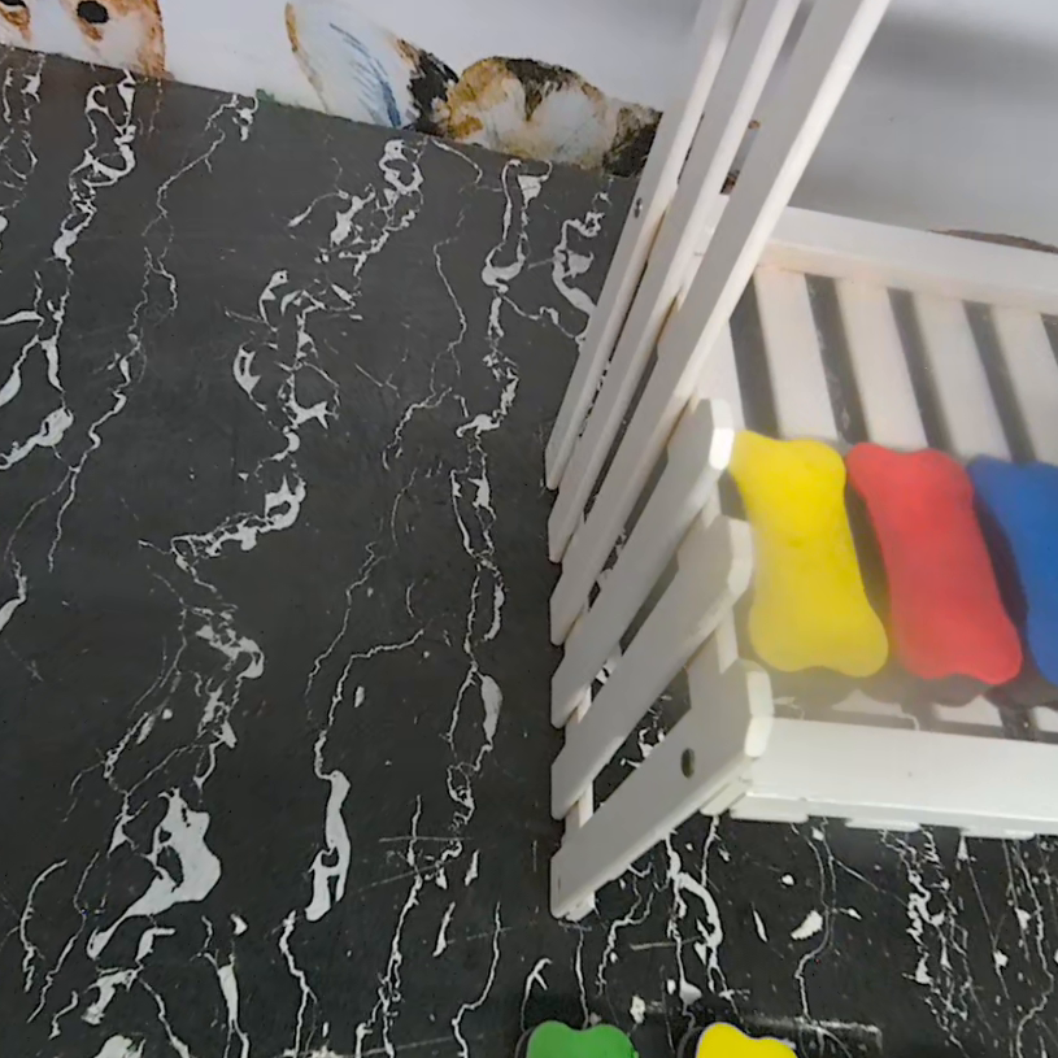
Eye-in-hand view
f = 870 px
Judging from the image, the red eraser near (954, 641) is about 2.7 inches long.
